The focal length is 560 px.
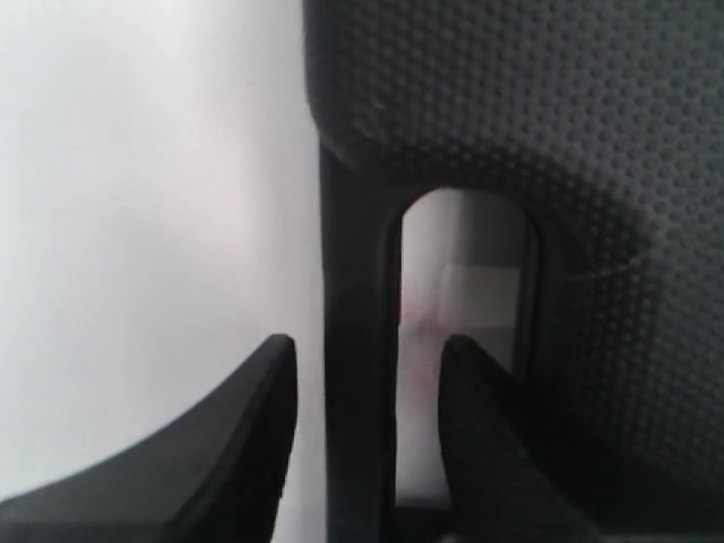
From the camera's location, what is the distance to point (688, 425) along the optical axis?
7.8 cm

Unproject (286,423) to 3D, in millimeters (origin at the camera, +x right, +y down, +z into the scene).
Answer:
(-14, 34, 107)

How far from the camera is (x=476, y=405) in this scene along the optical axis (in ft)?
0.295

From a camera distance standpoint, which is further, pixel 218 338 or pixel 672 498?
pixel 218 338

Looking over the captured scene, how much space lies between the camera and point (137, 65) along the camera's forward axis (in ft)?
0.431

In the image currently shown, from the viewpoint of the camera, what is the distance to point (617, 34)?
0.211 ft

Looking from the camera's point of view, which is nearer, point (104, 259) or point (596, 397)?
point (596, 397)

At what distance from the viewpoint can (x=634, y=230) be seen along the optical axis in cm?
7.1

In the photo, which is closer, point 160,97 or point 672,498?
point 672,498

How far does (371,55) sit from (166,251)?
9.7cm

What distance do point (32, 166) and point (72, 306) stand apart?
3.8 cm

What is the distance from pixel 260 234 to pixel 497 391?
0.074 metres

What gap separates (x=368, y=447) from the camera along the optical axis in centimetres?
11.3

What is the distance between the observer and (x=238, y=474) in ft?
0.233

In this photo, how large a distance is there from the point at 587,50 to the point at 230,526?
7.0cm

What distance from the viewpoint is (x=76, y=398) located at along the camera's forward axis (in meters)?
0.164

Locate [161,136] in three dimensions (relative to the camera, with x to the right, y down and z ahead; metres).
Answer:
(-0.049, -0.027, 0.136)
